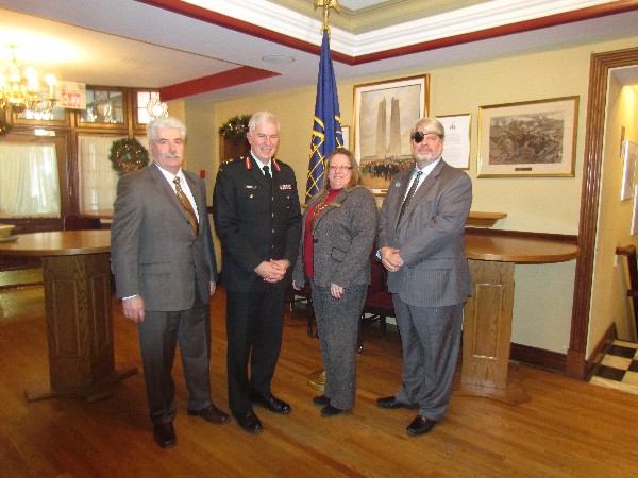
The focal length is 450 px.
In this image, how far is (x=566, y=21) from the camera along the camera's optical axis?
273cm

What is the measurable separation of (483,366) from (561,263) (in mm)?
1033

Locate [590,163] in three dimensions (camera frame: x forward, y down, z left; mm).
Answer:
(3057, -512, -1829)

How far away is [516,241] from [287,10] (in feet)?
7.35

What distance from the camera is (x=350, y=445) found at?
2256mm

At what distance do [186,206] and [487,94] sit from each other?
2.52m

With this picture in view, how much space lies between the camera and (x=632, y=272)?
439 cm

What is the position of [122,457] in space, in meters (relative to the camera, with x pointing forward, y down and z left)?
(2.14, 1.03, 0.92)

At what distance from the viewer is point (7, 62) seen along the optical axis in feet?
15.7

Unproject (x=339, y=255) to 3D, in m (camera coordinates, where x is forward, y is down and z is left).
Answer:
(2.31, 0.08, -0.11)

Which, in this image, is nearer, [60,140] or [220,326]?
[220,326]

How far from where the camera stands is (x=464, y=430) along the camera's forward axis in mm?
2426

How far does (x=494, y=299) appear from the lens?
2.79m

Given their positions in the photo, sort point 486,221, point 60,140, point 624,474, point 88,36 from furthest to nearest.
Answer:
point 60,140 > point 88,36 > point 486,221 > point 624,474

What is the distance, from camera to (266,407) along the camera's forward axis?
102 inches

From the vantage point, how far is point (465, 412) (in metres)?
2.62

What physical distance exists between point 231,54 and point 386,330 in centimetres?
269

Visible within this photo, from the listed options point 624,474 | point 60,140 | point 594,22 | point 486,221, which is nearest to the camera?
point 624,474

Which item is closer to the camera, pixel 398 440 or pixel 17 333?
pixel 398 440

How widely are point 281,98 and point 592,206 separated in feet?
10.7

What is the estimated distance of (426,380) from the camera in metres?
2.42

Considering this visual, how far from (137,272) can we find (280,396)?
1219mm
